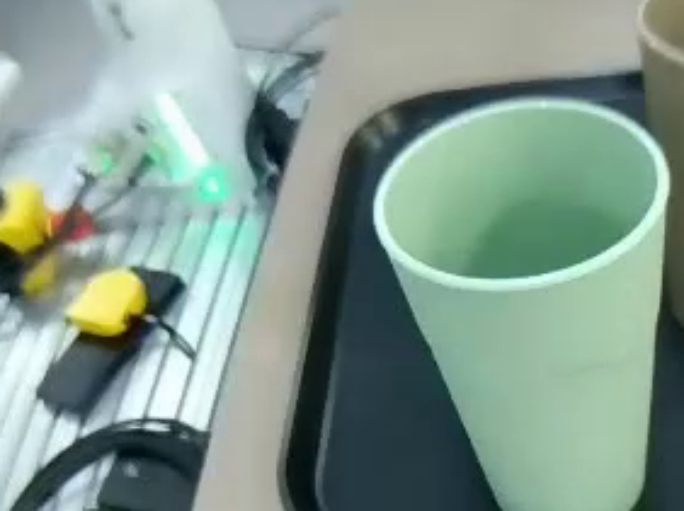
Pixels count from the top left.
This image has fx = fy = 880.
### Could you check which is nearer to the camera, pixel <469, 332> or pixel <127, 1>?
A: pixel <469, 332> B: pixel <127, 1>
A

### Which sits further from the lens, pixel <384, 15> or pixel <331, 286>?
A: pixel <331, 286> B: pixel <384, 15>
B

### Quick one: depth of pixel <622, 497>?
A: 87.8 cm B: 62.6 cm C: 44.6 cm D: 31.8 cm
D

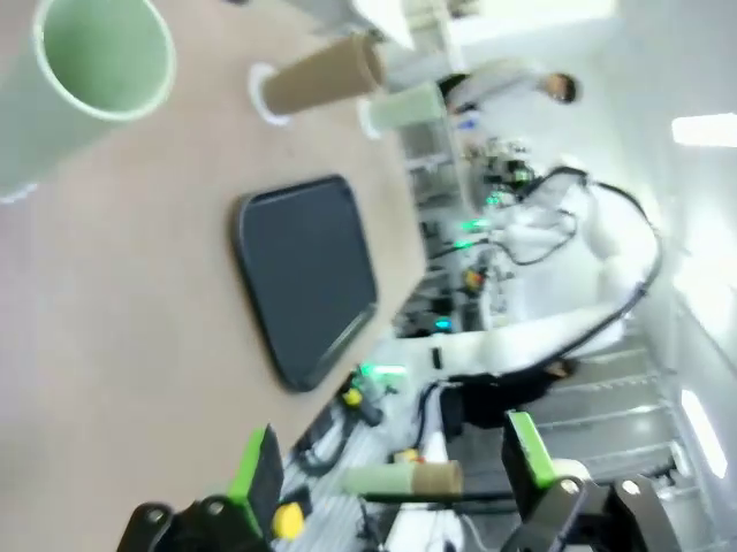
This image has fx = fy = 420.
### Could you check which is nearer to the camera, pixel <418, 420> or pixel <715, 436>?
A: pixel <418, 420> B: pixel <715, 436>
A

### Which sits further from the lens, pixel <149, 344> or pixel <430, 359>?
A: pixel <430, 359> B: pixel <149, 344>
A

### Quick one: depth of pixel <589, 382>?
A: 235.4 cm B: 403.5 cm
B

